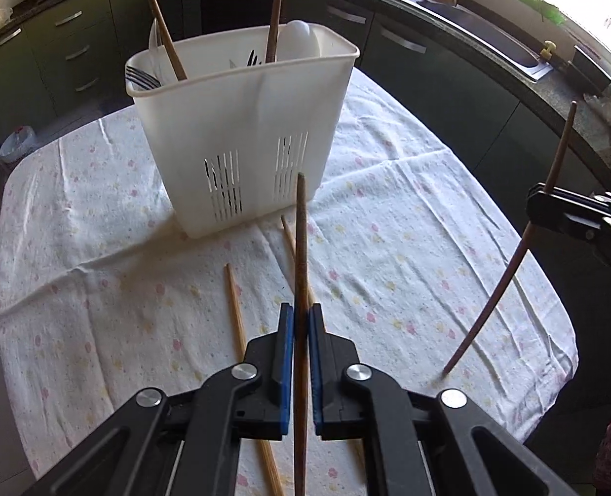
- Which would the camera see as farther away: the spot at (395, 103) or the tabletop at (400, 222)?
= spot at (395, 103)
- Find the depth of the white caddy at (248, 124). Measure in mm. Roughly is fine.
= 174
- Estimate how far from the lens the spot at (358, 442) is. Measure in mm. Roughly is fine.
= 194
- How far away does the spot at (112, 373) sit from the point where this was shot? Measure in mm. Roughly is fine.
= 192
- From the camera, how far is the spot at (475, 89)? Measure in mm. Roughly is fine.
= 502
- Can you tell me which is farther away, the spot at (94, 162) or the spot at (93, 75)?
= spot at (93, 75)
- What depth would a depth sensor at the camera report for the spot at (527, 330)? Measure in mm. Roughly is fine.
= 255
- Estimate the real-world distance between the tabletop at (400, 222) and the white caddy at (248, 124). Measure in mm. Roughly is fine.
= 188
